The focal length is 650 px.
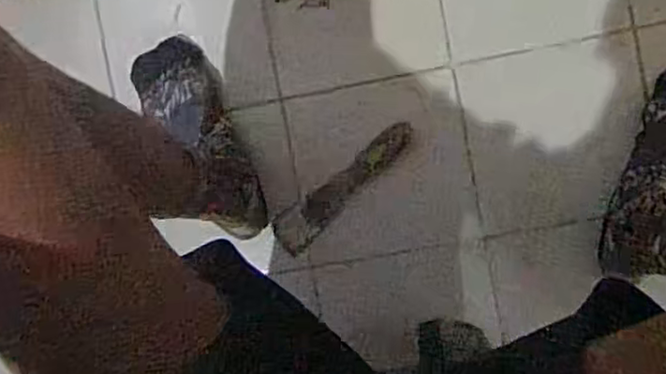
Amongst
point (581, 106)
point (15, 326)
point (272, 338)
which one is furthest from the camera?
point (581, 106)

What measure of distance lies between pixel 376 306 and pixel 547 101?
12.26 inches

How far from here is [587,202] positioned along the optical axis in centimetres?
72.1

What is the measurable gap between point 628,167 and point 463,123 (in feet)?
0.602

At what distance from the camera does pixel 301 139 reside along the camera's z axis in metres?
0.757

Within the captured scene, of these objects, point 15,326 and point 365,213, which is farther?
point 365,213

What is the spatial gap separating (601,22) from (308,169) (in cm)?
37.3

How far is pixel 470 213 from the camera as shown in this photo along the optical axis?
29.17 inches

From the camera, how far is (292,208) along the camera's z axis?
0.760 meters

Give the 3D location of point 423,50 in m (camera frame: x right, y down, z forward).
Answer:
(0.106, -0.159, 0.750)

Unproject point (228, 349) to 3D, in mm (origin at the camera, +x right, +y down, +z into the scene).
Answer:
(-80, 124, 498)

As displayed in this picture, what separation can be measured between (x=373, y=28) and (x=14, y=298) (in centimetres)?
51.3

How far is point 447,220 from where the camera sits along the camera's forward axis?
2.445 feet

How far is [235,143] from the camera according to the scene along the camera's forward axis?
0.743m

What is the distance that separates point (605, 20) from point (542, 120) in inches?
5.12

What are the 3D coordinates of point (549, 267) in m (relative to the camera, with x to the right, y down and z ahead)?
(0.243, 0.090, 0.722)

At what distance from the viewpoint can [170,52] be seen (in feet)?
2.499

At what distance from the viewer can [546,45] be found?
0.751m

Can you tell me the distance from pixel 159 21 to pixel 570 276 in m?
0.560

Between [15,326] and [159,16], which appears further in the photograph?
[159,16]

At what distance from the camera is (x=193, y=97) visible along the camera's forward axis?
2.425 ft

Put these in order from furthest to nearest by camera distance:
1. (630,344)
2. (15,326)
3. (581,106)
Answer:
1. (581,106)
2. (630,344)
3. (15,326)
